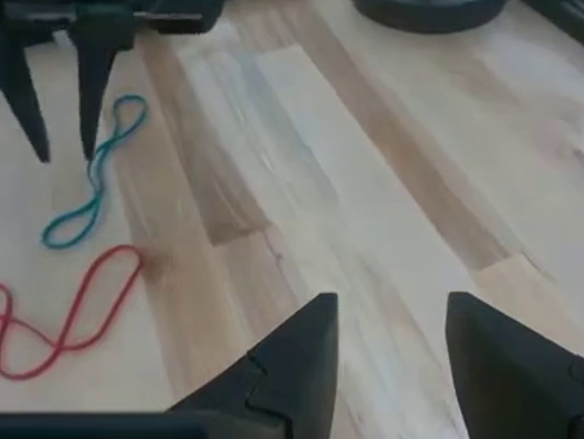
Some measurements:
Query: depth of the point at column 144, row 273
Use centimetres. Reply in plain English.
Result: Relative to the camera, the point at column 144, row 273 sits at a depth of 30.9 cm.
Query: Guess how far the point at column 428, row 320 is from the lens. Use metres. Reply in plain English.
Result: In camera coordinates, the point at column 428, row 320 has a depth of 0.272 m.
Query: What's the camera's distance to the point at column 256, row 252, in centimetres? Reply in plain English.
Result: The distance from the camera to the point at column 256, row 252 is 31.2 cm.
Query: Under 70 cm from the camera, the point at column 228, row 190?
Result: yes
